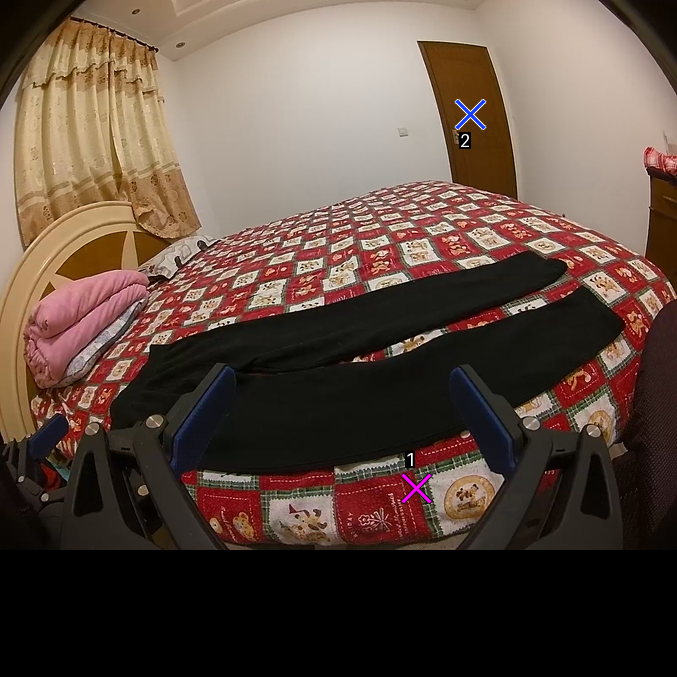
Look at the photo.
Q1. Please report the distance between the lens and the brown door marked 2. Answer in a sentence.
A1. The camera is separated from the brown door marked 2 by 2.01 metres.

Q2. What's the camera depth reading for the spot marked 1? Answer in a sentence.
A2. The picture puts the spot marked 1 at a depth of 0.19 metres.

